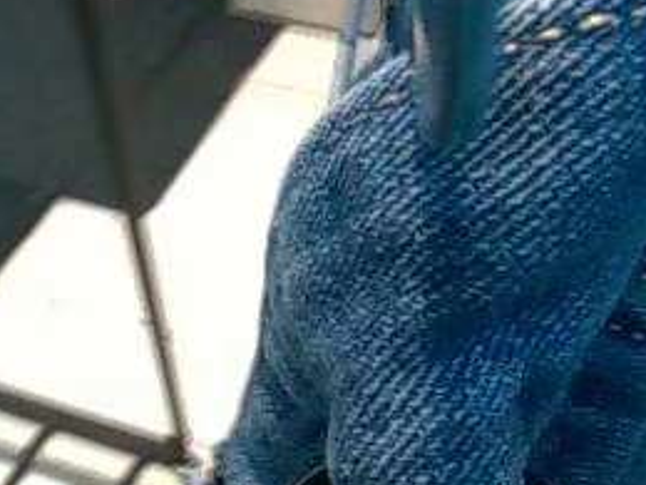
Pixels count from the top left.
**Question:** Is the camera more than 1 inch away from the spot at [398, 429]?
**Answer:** yes

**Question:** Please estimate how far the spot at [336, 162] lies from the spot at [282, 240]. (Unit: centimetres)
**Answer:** Around 1 centimetre, point to point.

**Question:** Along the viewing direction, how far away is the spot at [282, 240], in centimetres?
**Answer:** Around 8 centimetres.

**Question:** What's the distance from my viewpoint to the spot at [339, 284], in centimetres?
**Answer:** I'd say 8 centimetres.

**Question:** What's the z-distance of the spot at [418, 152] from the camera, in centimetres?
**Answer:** Its depth is about 7 centimetres.

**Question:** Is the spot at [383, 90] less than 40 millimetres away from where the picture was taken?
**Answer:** no

